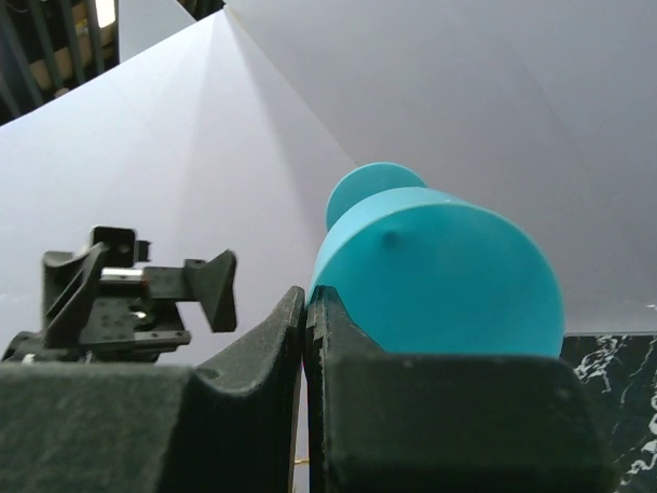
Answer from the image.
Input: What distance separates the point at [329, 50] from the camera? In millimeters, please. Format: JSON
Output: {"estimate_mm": 789}
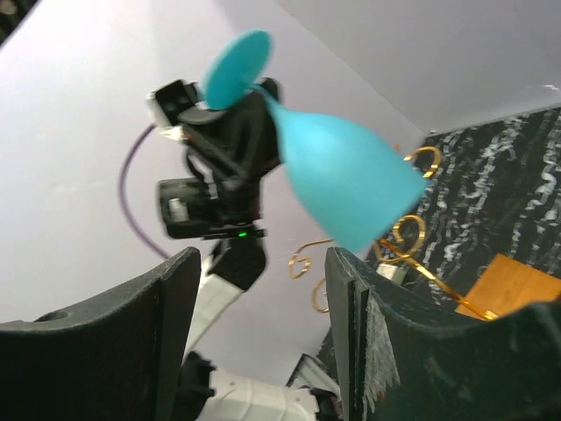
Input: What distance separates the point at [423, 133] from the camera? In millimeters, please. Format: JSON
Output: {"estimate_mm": 1027}
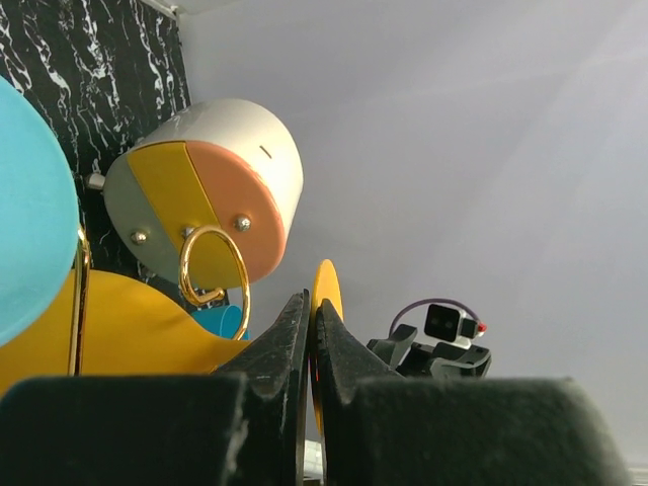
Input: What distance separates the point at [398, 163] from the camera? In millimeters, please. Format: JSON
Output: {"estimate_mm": 757}
